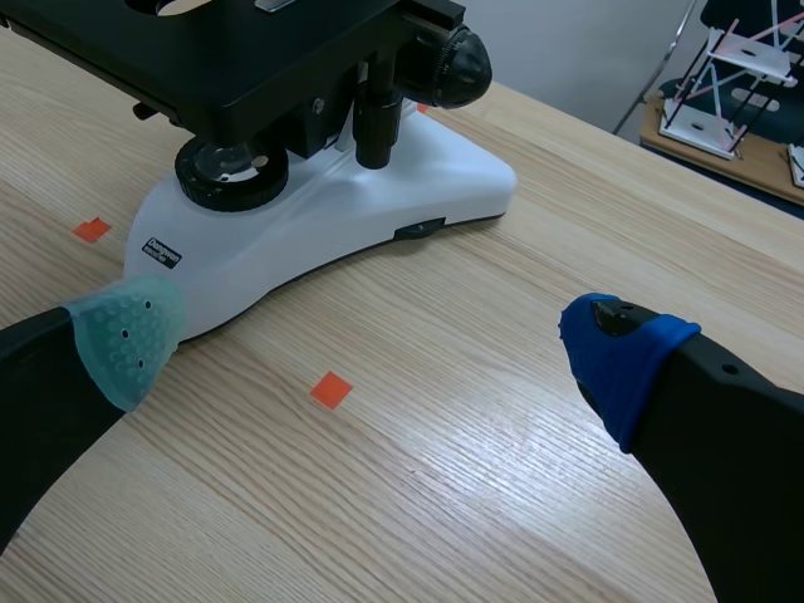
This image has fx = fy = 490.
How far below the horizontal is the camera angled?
~55°

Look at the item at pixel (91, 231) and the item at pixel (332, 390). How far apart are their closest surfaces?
~196 mm

